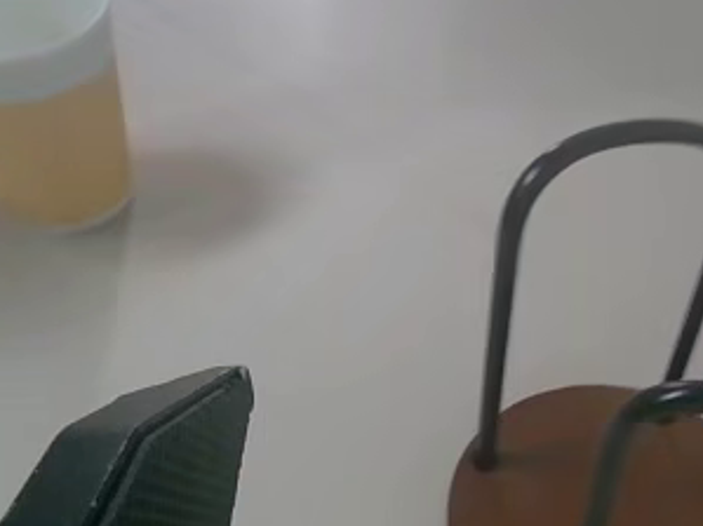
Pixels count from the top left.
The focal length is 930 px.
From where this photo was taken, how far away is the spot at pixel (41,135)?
~35.0 cm
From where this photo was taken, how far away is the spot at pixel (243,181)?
~40.9 cm
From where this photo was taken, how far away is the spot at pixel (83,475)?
~7.4 cm
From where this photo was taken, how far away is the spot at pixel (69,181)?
~36.7 cm
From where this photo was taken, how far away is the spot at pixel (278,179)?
~41.0 cm
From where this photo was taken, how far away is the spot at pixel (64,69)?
~33.8 cm
